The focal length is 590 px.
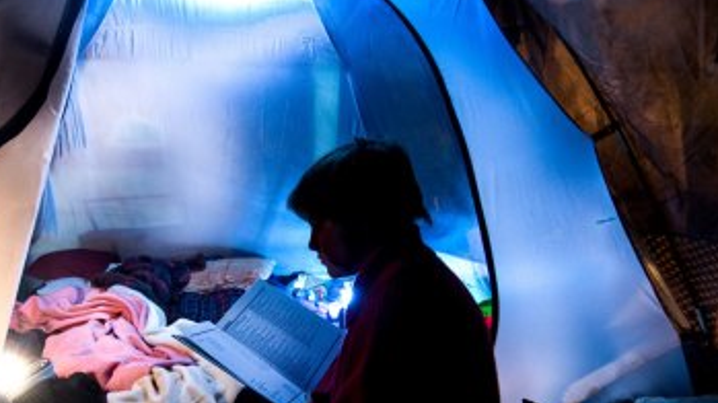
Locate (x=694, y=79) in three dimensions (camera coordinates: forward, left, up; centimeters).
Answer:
(116, -62, 23)

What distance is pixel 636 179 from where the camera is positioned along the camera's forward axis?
1.37m

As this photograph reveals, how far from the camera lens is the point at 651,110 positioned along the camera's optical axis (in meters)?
1.23

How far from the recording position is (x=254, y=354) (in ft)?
4.46

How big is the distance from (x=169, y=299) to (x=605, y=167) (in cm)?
171

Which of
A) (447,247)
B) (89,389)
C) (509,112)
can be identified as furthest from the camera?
(447,247)

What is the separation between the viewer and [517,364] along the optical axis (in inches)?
64.8

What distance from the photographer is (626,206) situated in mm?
1410

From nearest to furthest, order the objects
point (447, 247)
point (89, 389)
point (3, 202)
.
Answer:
point (3, 202) → point (89, 389) → point (447, 247)

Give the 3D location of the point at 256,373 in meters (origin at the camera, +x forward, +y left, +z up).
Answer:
(1.29, 0.23, -0.39)

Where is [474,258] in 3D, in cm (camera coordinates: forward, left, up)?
(211, -40, -20)

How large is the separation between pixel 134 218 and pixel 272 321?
144 centimetres

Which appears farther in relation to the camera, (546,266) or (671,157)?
(546,266)

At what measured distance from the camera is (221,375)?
171 centimetres

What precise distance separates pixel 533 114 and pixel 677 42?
1.83 ft

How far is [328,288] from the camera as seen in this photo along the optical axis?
250 centimetres

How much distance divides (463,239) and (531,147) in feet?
1.70

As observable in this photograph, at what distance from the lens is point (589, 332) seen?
5.39 ft

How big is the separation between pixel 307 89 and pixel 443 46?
964 millimetres

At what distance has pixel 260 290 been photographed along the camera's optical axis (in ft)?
5.07

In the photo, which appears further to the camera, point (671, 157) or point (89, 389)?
point (89, 389)

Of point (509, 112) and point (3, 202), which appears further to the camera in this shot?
point (509, 112)

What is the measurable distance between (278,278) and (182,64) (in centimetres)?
104
